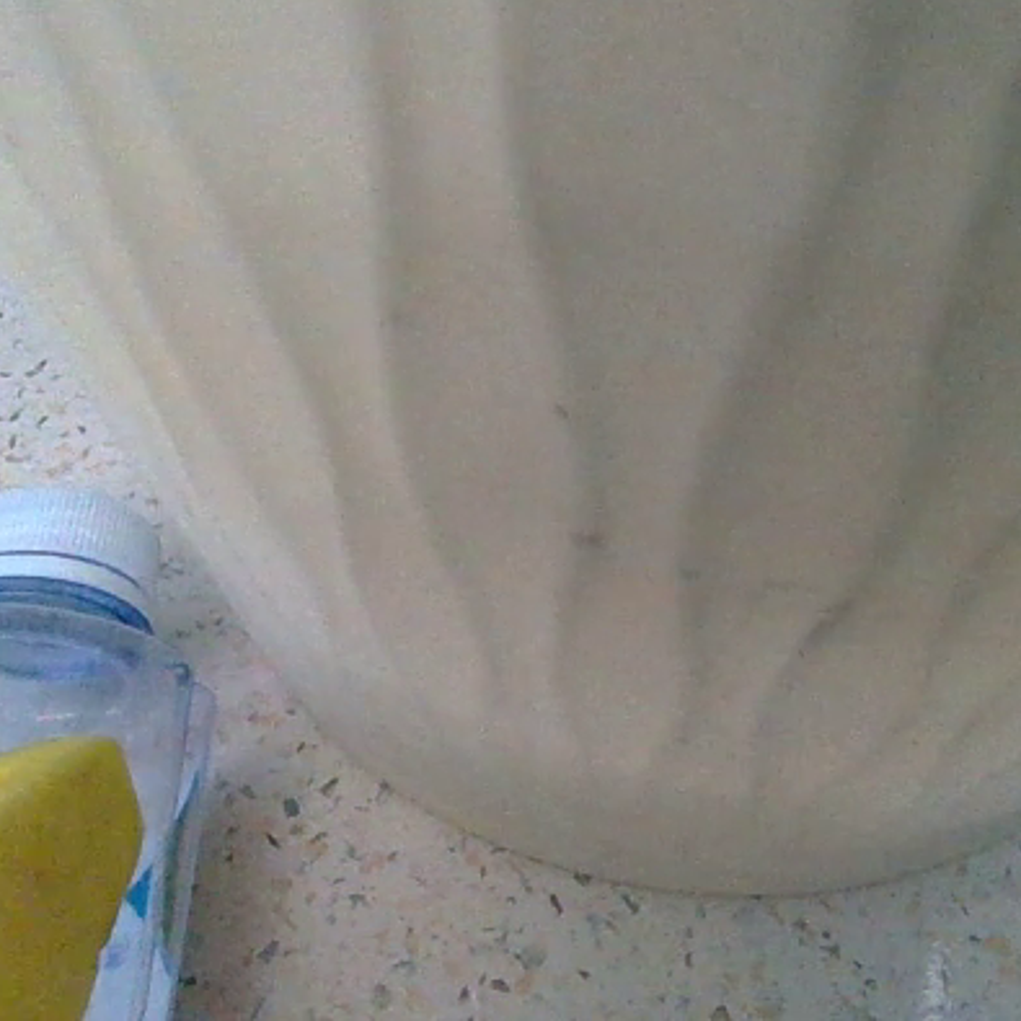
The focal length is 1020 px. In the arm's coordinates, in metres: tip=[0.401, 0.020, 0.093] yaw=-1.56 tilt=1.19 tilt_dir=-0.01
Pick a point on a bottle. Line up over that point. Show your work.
Bottle: at (29, 647)
Going straight down, the gripper lands at: (598, 994)
Offset right in the picture ≈ -0.087 m
Offset up in the picture ≈ 0.037 m
Picture right, in the arm's axes = (cos(yaw), sin(yaw)) = (cos(-1.56), sin(-1.56)) = (0.011, -1.000)
Picture up, in the arm's axes = (-sin(yaw), cos(yaw)) = (1.000, 0.011)
Move = offset right · picture right + offset up · picture up = -0.087 · (0.011, -1.000) + 0.037 · (1.000, 0.011) = (0.036, 0.087) m
Goal = tip + move = (0.401, 0.020) + (0.036, 0.087) = (0.437, 0.107) m
Length of the move = √(0.036² + 0.087²) = 0.094 m
Lined up to begin with (within 0.02 m)? 0.094 ≥ 0.02, so no
